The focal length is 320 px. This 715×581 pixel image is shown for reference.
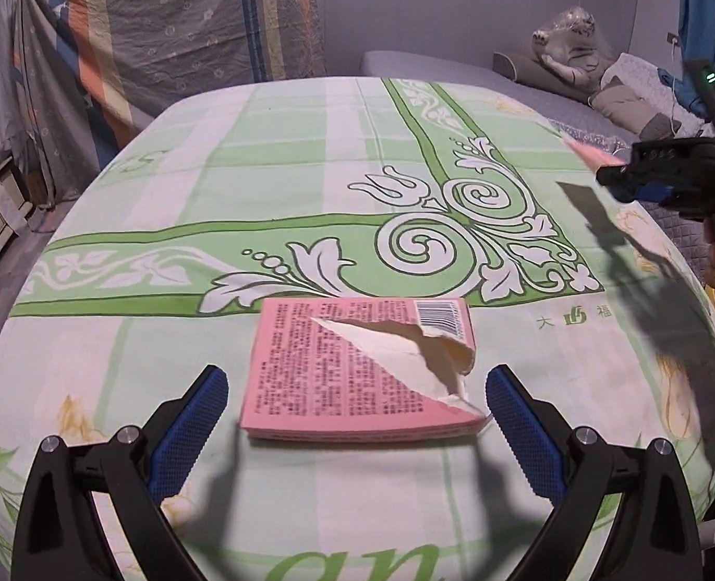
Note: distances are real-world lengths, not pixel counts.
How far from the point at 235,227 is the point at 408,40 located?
178.7cm

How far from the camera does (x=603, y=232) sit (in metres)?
0.227

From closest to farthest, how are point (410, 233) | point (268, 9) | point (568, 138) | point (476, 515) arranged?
point (476, 515) < point (410, 233) < point (568, 138) < point (268, 9)

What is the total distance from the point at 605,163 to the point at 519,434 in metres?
0.260

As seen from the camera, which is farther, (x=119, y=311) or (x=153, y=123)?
(x=153, y=123)

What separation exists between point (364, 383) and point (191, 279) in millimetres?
132

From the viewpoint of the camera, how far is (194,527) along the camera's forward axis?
0.095 meters

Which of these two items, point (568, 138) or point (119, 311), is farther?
point (568, 138)

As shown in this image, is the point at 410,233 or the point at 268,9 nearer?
the point at 410,233

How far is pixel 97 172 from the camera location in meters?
1.177

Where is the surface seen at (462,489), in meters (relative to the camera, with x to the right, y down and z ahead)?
(0.044, 0.085, 0.111)

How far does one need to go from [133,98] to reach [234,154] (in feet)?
4.295

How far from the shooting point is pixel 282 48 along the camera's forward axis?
96.7 centimetres

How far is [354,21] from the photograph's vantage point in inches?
49.49

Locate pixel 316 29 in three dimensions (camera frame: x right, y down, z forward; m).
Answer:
(-0.175, -1.088, 1.004)

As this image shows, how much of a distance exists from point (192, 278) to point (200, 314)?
32 mm

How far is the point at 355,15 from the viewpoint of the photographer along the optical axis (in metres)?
1.231

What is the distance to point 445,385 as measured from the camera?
115 mm

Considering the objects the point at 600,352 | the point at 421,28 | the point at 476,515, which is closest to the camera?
the point at 476,515

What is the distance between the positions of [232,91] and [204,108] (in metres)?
0.083

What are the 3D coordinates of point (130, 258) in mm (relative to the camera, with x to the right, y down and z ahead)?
(-171, -22, 195)

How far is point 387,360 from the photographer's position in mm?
122

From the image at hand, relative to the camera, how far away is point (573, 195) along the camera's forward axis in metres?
0.265
